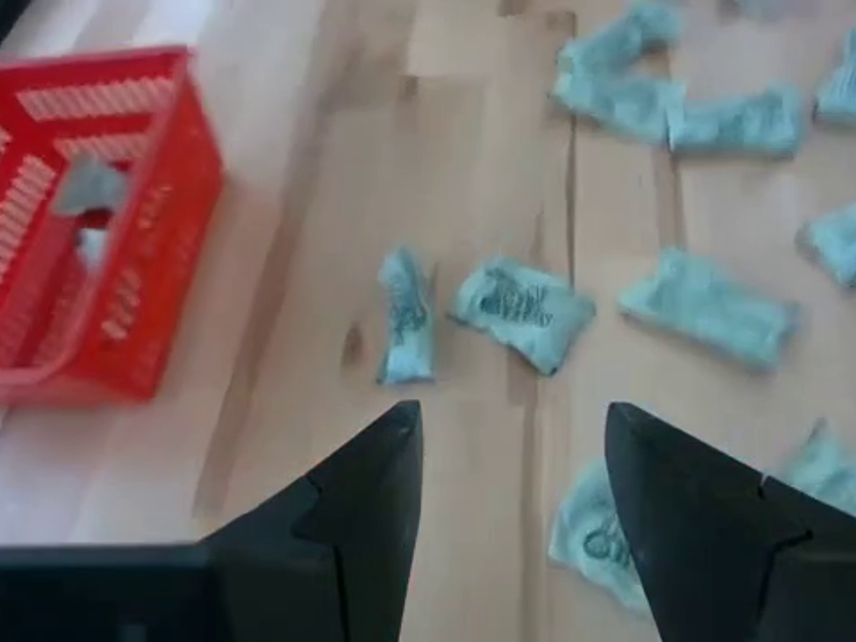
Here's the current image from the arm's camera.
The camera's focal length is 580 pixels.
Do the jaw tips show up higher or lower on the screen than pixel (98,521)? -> Higher
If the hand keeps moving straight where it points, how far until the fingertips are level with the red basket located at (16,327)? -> Approx. 5.4 in
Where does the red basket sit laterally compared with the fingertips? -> Left 8.1 in
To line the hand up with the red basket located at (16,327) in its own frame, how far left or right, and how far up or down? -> Left 8.1 in / down 1.2 in
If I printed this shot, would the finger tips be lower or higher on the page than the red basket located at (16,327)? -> Lower
